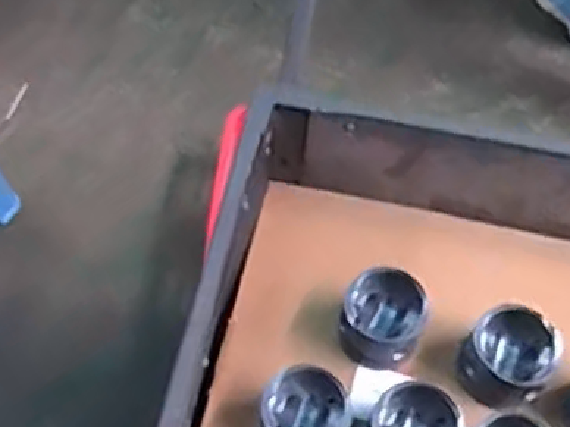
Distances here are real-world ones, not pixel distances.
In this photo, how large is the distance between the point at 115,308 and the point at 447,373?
662 millimetres

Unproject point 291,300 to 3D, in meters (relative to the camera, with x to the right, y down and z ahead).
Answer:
(0.006, 0.098, 0.952)

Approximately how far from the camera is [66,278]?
1.401 m

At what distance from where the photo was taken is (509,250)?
97.0 centimetres

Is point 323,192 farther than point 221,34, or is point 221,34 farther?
point 221,34

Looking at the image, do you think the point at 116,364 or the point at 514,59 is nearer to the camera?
the point at 116,364

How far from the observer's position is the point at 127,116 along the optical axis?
68.39 inches

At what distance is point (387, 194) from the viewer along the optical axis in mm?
980

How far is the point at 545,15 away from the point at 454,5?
7.95 inches

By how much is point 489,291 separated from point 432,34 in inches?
47.31

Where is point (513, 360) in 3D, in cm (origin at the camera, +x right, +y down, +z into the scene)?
(22.9, 14.8, 87.3)

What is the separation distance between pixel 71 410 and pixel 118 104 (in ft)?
2.242

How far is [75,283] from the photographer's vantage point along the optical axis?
4.583 ft

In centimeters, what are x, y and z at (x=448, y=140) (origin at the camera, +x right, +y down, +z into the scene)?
(17.0, -7.8, 88.6)

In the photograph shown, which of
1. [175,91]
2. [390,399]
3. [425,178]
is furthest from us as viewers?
[175,91]

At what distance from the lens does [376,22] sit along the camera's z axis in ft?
6.500

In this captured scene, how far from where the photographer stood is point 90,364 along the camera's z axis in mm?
1372

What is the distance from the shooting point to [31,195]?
5.352 ft

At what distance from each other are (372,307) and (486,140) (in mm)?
210

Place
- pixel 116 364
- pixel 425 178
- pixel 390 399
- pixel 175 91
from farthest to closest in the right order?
pixel 175 91 → pixel 116 364 → pixel 425 178 → pixel 390 399

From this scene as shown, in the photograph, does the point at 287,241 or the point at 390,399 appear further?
the point at 287,241

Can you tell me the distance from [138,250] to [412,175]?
28.64 inches

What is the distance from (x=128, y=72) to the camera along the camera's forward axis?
1.777 m
